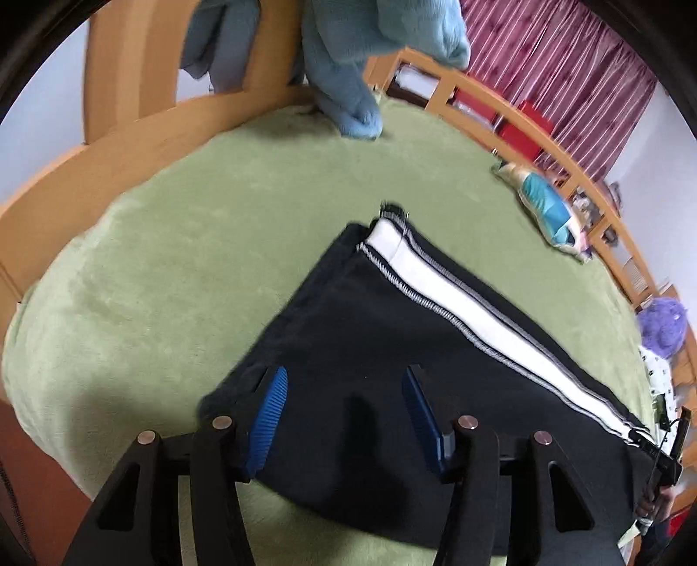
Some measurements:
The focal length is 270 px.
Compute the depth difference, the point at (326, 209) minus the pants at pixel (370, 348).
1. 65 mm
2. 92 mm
2.
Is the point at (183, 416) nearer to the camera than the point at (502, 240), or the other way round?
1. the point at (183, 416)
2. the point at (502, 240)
1.
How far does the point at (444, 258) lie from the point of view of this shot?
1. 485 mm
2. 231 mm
2.
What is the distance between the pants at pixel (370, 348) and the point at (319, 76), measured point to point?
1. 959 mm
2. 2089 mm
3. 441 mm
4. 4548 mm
3.
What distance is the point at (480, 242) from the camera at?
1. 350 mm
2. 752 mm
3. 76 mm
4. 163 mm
1.
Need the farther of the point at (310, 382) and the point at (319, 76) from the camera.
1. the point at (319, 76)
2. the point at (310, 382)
1.
